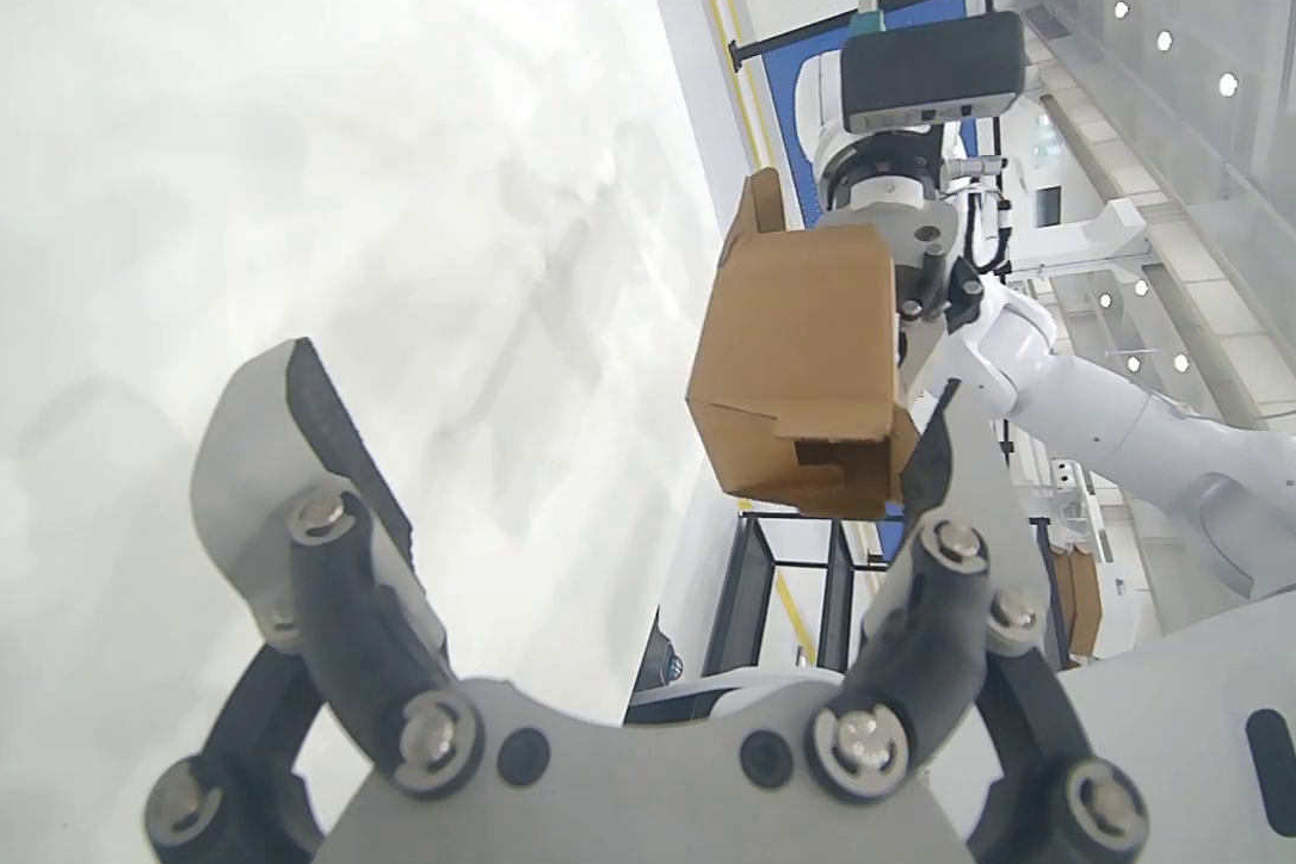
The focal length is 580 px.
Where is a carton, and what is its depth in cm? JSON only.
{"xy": [792, 350], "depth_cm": 22.4}
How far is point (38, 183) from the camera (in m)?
0.149
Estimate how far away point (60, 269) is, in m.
0.153
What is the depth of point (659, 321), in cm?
52.8
